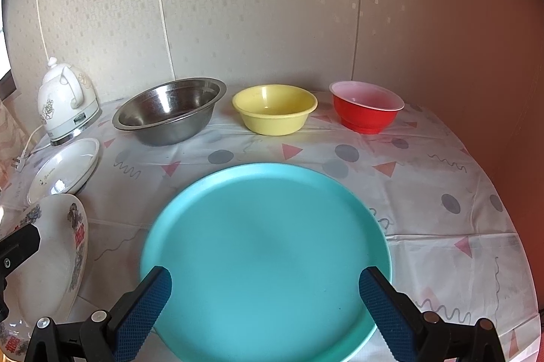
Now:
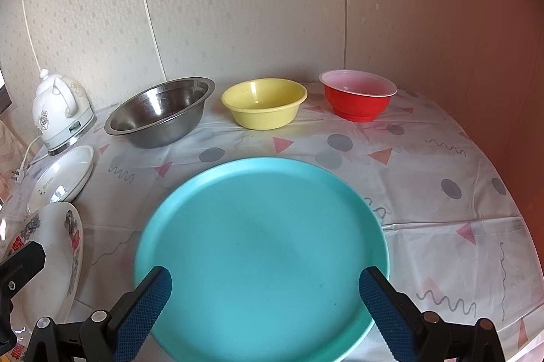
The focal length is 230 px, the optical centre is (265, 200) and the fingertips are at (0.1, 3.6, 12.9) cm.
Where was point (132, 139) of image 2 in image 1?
[140, 135]
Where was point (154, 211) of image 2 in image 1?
[162, 210]
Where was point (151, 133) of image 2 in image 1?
[159, 130]
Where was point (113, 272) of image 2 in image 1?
[117, 269]
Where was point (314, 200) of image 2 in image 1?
[321, 207]
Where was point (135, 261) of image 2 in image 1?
[141, 259]
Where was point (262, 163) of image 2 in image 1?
[270, 169]
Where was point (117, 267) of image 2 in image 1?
[121, 264]
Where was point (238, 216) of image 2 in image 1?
[246, 220]
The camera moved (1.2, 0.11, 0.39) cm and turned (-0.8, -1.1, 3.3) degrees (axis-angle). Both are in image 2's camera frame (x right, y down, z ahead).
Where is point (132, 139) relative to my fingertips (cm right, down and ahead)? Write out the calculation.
Same point in image 1: (140, 135)
Lens distortion: too large to triangulate
Depth by eye ≈ 26.3 cm
Right of the camera ≈ -17.7 cm
Down from the camera ≈ -8.1 cm
Offset = (right, down, depth) - fingertips = (-17.7, -8.1, 26.3) - (0.1, 3.6, 12.9) = (-17.8, -11.7, 13.4) cm
Is that point where the fingertips would close? no
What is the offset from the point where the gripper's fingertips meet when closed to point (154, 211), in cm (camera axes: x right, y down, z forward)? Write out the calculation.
Same point in image 1: (162, 210)
Lens distortion: too large to triangulate
Depth by eye ≈ 19.8 cm
Right of the camera ≈ -10.4 cm
Down from the camera ≈ 1.1 cm
Offset = (right, down, depth) - fingertips = (-10.4, 1.1, 19.8) - (0.1, 3.6, 12.9) = (-10.5, -2.5, 6.9) cm
Is that point where the fingertips would close? no
